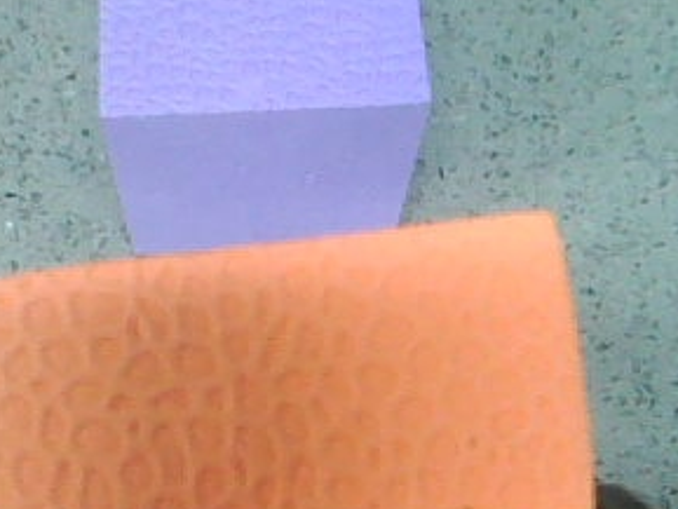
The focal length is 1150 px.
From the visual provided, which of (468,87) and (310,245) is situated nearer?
(310,245)

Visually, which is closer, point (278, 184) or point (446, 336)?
point (446, 336)

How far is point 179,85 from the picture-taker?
0.208 m

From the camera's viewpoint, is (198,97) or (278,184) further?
(278,184)

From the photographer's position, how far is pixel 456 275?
10.5cm

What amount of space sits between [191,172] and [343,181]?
0.031m

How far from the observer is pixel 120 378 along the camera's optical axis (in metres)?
0.099

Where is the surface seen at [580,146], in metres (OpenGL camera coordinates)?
(0.057, 0.025, -0.278)

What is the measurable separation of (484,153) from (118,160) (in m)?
0.095

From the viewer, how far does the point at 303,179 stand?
9.10 inches

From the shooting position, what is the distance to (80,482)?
3.80 inches

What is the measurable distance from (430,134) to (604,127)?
0.042 m

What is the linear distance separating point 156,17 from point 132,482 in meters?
0.134

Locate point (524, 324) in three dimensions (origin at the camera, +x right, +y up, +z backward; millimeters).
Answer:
(17, -6, -105)

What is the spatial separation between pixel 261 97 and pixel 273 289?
0.363ft

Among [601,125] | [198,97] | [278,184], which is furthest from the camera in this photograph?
[601,125]

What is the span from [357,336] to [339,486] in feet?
0.044

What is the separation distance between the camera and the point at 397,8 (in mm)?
218

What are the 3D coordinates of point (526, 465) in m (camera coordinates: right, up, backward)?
(0.017, -0.019, -0.103)

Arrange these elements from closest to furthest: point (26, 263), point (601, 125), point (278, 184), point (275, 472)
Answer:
point (275, 472), point (278, 184), point (26, 263), point (601, 125)

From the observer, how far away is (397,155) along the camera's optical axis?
22.7 cm

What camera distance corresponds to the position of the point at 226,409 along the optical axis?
9.9 cm

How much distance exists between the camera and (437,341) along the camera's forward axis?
0.341 feet
